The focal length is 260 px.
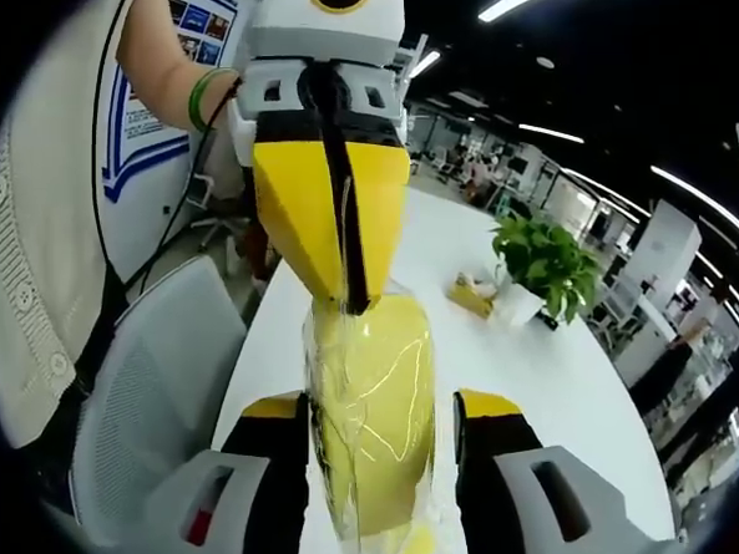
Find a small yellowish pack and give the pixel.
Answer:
(471, 294)

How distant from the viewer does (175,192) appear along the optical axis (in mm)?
1541

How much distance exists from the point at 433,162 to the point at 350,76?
248.93 inches

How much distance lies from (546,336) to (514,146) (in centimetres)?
586.5

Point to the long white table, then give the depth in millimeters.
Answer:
[555,371], 563 millimeters

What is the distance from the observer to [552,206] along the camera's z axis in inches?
186.31

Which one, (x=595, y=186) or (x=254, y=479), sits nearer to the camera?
(x=254, y=479)

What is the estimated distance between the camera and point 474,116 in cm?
490.0

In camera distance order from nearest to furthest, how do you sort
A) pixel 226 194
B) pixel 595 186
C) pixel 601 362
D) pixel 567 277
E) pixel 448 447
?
1. pixel 448 447
2. pixel 567 277
3. pixel 601 362
4. pixel 226 194
5. pixel 595 186

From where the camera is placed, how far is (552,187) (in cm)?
460.2

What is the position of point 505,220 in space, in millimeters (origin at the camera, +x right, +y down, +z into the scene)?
(388, -163, 671)

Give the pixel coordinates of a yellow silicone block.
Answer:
(374, 415)

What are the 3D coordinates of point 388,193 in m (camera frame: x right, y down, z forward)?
(0.005, -0.023, 0.068)

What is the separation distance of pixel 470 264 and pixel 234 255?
169.2 cm

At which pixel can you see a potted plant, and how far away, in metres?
(548, 265), 0.547 metres

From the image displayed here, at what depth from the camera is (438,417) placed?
40.0 cm

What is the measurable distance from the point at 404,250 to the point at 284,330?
53.4 cm

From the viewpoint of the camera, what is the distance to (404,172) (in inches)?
2.91

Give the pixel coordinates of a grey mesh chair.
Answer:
(143, 408)

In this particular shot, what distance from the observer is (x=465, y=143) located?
17.403 feet

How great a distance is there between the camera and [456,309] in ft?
2.248

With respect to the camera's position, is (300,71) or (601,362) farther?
(601,362)
